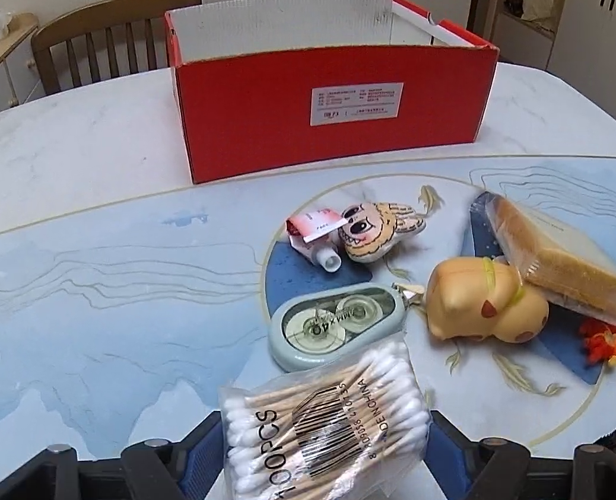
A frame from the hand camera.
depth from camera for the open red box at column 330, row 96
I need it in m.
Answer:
approx. 0.350 m
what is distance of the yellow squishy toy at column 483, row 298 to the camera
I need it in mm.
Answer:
approx. 229 mm
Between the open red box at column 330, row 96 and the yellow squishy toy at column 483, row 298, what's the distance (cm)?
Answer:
approx. 21.0 cm
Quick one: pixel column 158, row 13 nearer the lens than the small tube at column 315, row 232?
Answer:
no
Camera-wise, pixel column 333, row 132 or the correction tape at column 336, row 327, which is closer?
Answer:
the correction tape at column 336, row 327
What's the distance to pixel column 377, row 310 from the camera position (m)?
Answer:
approx. 0.259 m
